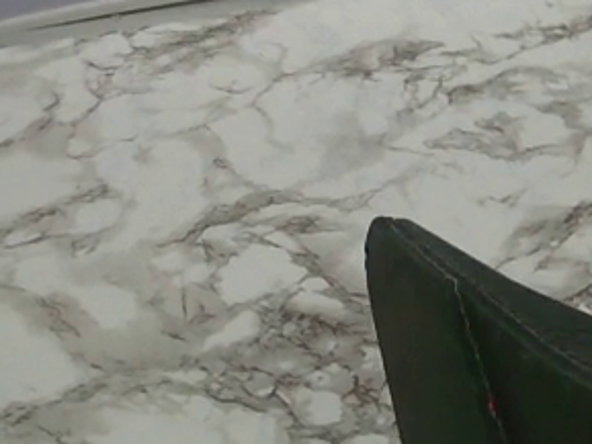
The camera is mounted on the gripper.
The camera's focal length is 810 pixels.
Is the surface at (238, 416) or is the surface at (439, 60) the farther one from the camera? surface at (439, 60)
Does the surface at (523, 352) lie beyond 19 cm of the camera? No.
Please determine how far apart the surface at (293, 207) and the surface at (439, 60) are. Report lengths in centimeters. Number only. 17.5
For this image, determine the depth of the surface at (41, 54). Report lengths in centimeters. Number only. 65.9
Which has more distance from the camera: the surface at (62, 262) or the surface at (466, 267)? surface at (62, 262)
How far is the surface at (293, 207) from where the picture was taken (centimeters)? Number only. 57.2
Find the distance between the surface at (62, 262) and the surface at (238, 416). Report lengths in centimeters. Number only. 16.4
